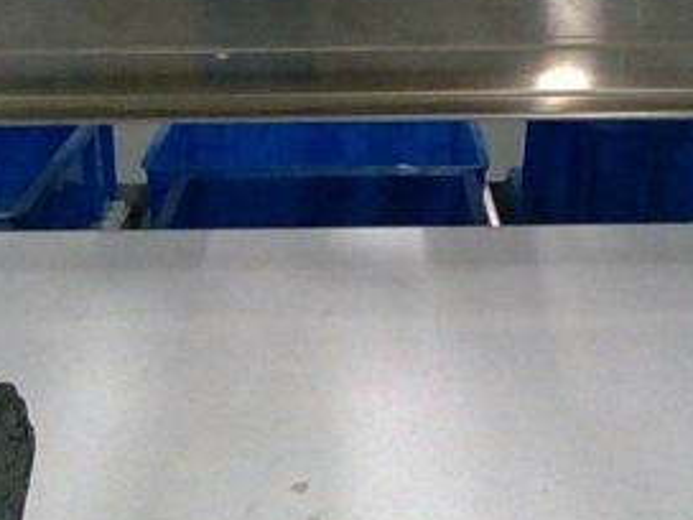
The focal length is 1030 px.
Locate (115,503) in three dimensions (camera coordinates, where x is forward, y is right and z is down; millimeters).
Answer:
(385, -83, 88)

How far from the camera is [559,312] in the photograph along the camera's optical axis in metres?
0.475

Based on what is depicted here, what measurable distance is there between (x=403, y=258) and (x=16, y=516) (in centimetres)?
41.7

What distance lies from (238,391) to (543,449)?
0.413ft

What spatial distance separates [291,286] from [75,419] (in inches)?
4.77

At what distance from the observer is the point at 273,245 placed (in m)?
0.523

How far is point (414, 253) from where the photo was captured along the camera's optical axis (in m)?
0.516

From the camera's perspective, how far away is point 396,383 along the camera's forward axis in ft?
1.432

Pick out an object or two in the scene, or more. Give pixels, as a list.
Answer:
- steel beam [352, 1]

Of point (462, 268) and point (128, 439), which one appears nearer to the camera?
point (128, 439)

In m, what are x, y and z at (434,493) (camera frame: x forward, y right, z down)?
(0.386, 0.032, 0.085)

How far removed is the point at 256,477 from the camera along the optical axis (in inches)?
15.52

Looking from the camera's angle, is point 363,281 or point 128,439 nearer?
point 128,439

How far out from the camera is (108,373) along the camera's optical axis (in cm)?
44.6

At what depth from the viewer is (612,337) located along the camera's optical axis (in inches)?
18.04

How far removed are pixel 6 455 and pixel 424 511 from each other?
0.298 m

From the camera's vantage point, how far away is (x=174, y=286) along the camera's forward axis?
498mm
